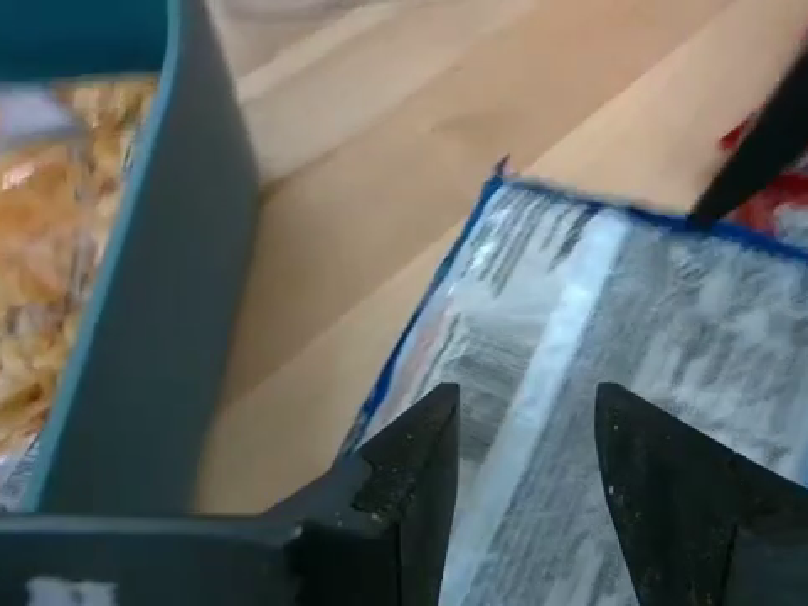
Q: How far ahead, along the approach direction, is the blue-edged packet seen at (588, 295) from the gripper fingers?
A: 38 millimetres more.
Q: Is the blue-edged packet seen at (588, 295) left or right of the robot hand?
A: Confirmed: right.
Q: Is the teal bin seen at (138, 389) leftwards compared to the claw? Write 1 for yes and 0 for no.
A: 1
